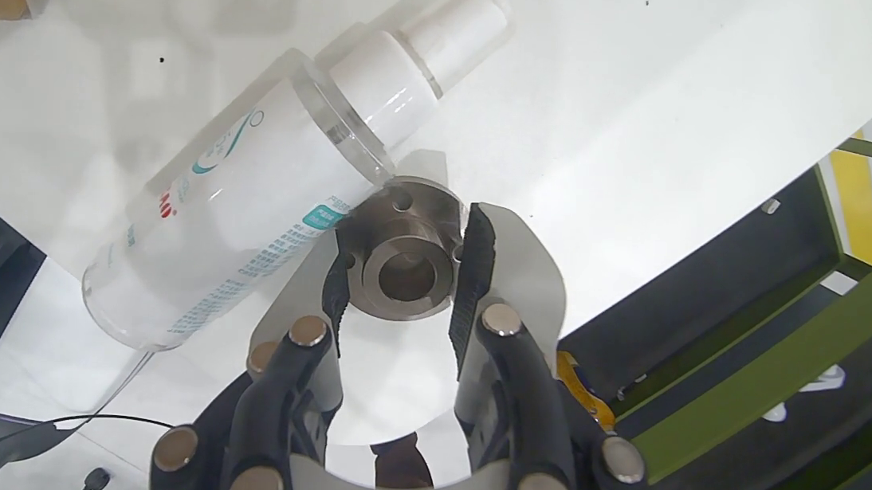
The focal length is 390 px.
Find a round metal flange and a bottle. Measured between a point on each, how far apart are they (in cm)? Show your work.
Round metal flange: pixel (400, 239), depth ≈ 11.6 cm
Bottle: pixel (308, 154), depth ≈ 9.4 cm
Gap across the image ≈ 3.0 cm
Depth gap = 11.6 - 9.4 = 2.2 cm
Distance = √(gap across the image² + depth gap²) = √(3.0² + 2.2²) = 3.7 cm
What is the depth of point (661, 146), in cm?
13.4
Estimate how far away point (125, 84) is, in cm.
11.9
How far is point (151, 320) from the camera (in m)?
0.107
